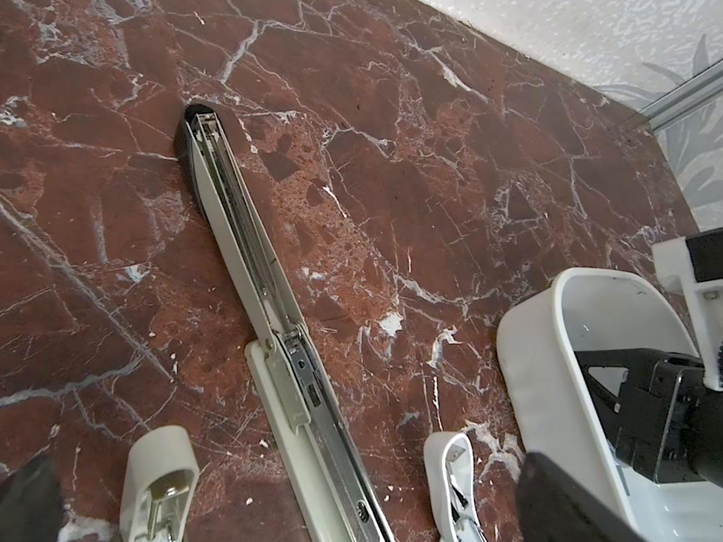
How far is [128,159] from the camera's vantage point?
0.256m

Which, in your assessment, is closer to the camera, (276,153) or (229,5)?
(276,153)

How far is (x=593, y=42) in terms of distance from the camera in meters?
0.689

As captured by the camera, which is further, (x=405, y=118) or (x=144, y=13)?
(x=405, y=118)

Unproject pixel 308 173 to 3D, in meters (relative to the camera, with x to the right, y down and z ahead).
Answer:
(-0.040, -0.068, 0.336)

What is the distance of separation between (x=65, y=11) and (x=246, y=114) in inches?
5.30

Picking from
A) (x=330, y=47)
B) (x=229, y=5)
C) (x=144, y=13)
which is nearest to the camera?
(x=144, y=13)

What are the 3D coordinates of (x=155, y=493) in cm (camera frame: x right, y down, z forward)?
(-7.2, 7.2, 16.0)

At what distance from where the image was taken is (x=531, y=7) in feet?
2.027

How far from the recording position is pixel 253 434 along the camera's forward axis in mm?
250

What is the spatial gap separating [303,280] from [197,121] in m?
0.115

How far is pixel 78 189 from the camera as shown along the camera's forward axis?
0.767 ft

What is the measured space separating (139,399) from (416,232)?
238 mm

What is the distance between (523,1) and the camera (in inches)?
23.89

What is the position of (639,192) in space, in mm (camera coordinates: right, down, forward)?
(351, -99, 657)

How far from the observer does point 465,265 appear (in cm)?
40.3

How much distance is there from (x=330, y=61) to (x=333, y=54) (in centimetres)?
1.1

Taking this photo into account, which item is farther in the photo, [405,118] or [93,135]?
[405,118]

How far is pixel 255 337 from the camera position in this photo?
269 millimetres

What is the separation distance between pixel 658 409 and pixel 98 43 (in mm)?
406

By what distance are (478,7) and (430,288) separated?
409 mm

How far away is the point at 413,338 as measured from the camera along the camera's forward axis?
34.0 cm

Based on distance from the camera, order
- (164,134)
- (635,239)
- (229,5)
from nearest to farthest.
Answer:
(164,134) → (229,5) → (635,239)
